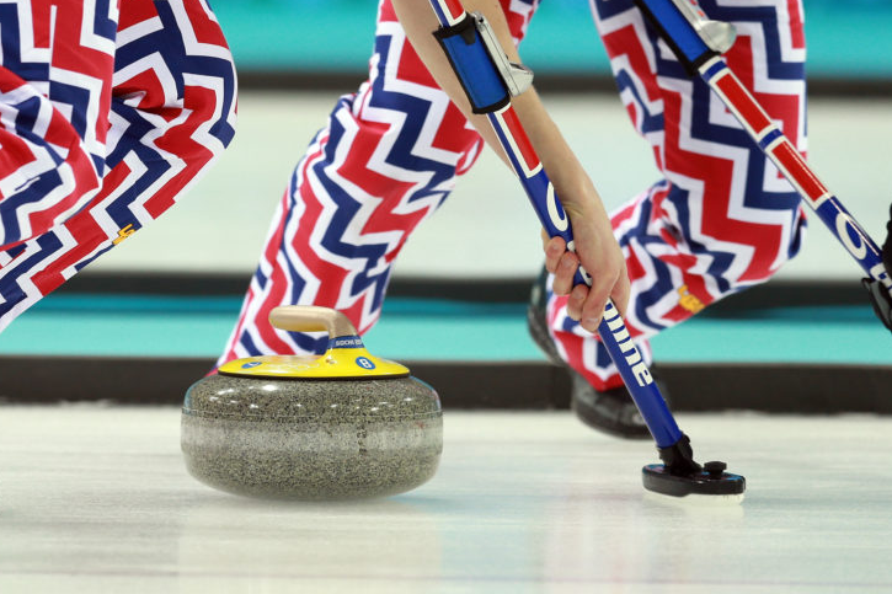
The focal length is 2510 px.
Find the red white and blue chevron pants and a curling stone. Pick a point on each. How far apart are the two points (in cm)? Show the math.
Red white and blue chevron pants: pixel (663, 102), depth ≈ 337.3 cm
Curling stone: pixel (311, 421), depth ≈ 270.6 cm
Difference in the image plane ≈ 60.6 cm
Depth difference = 337.3 - 270.6 = 66.7 cm
Distance = sqrt(difference in the image plane^2 + depth difference^2) = sqrt(60.6^2 + 66.7^2) = 90.1 cm
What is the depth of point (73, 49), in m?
2.531
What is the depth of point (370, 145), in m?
3.245
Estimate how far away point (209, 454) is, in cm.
275.4
